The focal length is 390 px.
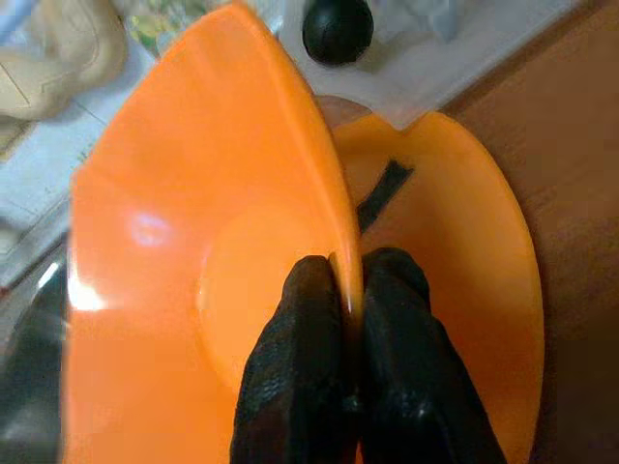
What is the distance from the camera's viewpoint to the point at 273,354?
6.3 cm

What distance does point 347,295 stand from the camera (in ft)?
0.247

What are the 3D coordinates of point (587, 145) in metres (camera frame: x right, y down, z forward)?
(0.108, -0.032, 0.150)

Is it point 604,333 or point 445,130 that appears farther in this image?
point 445,130

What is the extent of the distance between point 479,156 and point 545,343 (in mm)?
81

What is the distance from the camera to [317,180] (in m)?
0.079

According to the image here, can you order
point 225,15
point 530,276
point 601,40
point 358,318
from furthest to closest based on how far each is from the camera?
1. point 601,40
2. point 530,276
3. point 225,15
4. point 358,318

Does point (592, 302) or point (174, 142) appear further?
point (174, 142)

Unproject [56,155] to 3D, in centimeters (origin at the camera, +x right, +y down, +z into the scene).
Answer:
(-32.8, -9.5, 50.2)

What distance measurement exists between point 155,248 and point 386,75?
0.538ft

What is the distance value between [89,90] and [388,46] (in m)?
0.376

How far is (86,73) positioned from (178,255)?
13.50 inches

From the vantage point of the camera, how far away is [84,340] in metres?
0.202

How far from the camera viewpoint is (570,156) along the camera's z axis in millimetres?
152

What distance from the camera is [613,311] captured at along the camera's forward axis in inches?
4.71

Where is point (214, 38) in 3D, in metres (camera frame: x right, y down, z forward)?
(-0.030, -0.061, 0.123)

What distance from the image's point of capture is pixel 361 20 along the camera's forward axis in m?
0.234

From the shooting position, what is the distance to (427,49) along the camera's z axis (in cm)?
21.9

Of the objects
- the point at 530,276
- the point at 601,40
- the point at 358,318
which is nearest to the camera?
the point at 358,318

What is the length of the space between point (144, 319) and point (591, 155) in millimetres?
218

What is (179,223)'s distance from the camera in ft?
0.660

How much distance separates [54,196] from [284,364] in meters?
0.596

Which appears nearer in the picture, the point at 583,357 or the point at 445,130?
the point at 583,357
